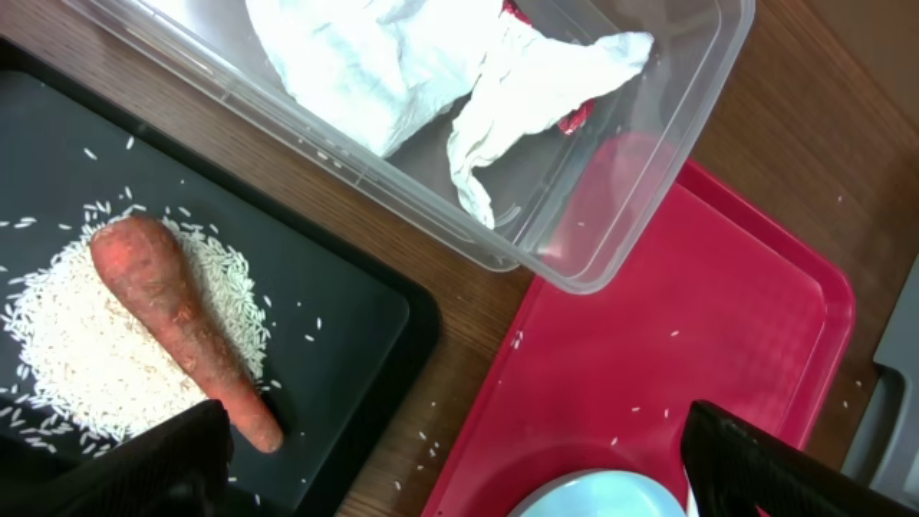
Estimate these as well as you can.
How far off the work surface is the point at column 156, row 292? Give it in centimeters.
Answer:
3.8
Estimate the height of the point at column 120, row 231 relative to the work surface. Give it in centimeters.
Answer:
3.9
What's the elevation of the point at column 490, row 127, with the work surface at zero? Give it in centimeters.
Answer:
2.8
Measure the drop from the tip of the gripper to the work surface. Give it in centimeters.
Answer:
20.2
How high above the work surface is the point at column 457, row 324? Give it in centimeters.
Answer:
0.0
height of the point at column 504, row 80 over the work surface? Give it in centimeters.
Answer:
2.9
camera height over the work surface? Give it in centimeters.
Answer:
29.0
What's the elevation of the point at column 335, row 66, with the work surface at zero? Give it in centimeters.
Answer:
2.7
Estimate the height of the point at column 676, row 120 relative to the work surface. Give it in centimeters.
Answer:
9.4
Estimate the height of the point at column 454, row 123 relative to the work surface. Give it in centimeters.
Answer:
2.3
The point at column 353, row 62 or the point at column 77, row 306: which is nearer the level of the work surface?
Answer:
point at column 77, row 306
